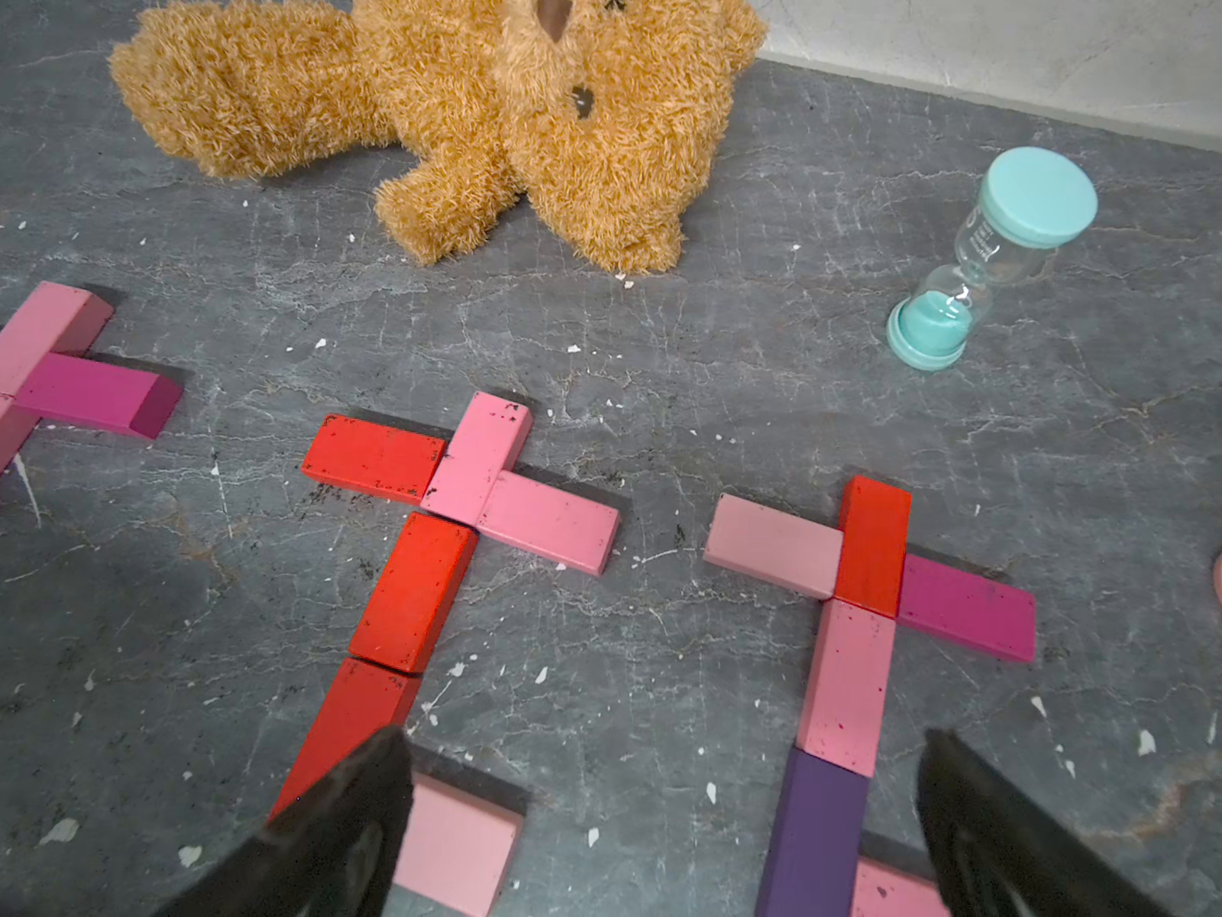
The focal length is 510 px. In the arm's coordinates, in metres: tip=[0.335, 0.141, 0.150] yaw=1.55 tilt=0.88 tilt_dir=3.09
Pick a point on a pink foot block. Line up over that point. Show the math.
Pink foot block: at (772, 545)
Spot straight below the gripper: (659, 726)
Offset right in the image ~ 0.051 m
Offset up in the image ~ 0.071 m
Image right, in the arm's axes = (cos(yaw), sin(yaw)) = (cos(1.55), sin(1.55)) = (0.021, 1.000)
Image up, in the arm's axes = (-sin(yaw), cos(yaw)) = (-1.000, 0.021)
Move = offset right * image right + offset up * image up = 0.051 * (0.021, 1.000) + 0.071 * (-1.000, 0.021) = (-0.070, 0.052) m
New position = tip + move = (0.335, 0.141) + (-0.070, 0.052) = (0.265, 0.193) m
Length of the move = sqrt((-0.070)**2 + 0.052**2) = 0.087 m
Lined up before the move (within 0.02 m)? 0.087 >= 0.02, so no
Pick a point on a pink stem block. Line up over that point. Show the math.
Pink stem block: at (85, 393)
Spot straight below the gripper: (659, 726)
Offset right in the image ~ -0.284 m
Offset up in the image ~ 0.134 m
Image right, in the arm's axes = (cos(yaw), sin(yaw)) = (cos(1.55), sin(1.55)) = (0.021, 1.000)
Image up, in the arm's axes = (-sin(yaw), cos(yaw)) = (-1.000, 0.021)
Move = offset right * image right + offset up * image up = -0.284 * (0.021, 1.000) + 0.134 * (-1.000, 0.021) = (-0.140, -0.281) m
New position = tip + move = (0.335, 0.141) + (-0.140, -0.281) = (0.195, -0.140) m
Length of the move = sqrt((-0.140)**2 + (-0.281)**2) = 0.314 m
Lined up before the move (within 0.02 m)? 0.314 >= 0.02, so no
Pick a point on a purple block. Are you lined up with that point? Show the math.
Purple block: at (808, 883)
Spot straight below the gripper: (659, 726)
Offset right in the image ~ 0.057 m
Offset up in the image ~ -0.049 m
Image right, in the arm's axes = (cos(yaw), sin(yaw)) = (cos(1.55), sin(1.55)) = (0.021, 1.000)
Image up, in the arm's axes = (-sin(yaw), cos(yaw)) = (-1.000, 0.021)
Move = offset right * image right + offset up * image up = 0.057 * (0.021, 1.000) + (-0.049) * (-1.000, 0.021) = (0.050, 0.056) m
New position = tip + move = (0.335, 0.141) + (0.050, 0.056) = (0.385, 0.197) m
Length of the move = sqrt(0.050**2 + 0.056**2) = 0.075 m
Lined up (within 0.02 m)? 0.075 >= 0.02, so no
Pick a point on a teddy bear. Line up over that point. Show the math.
Teddy bear: at (564, 103)
Spot straight below the gripper: (659, 726)
Offset right in the image ~ -0.052 m
Offset up in the image ~ 0.247 m
Image right, in the arm's axes = (cos(yaw), sin(yaw)) = (cos(1.55), sin(1.55)) = (0.021, 1.000)
Image up, in the arm's axes = (-sin(yaw), cos(yaw)) = (-1.000, 0.021)
Move = offset right * image right + offset up * image up = -0.052 * (0.021, 1.000) + 0.247 * (-1.000, 0.021) = (-0.248, -0.047) m
New position = tip + move = (0.335, 0.141) + (-0.248, -0.047) = (0.087, 0.094) m
Length of the move = sqrt((-0.248)**2 + (-0.047)**2) = 0.252 m
Lined up before the move (within 0.02 m)? 0.252 >= 0.02, so no
